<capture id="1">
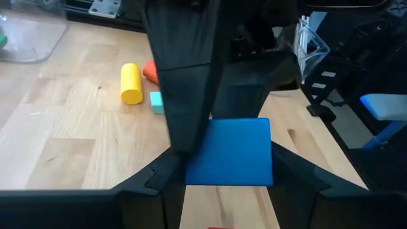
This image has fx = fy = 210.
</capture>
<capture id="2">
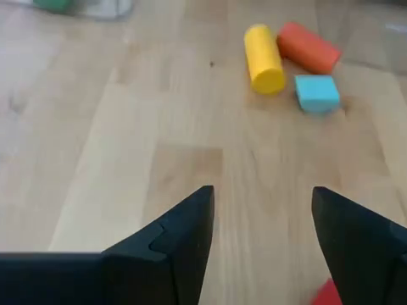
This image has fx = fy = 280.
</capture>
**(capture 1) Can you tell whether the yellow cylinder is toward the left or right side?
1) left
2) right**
1

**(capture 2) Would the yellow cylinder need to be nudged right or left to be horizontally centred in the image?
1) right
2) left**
2

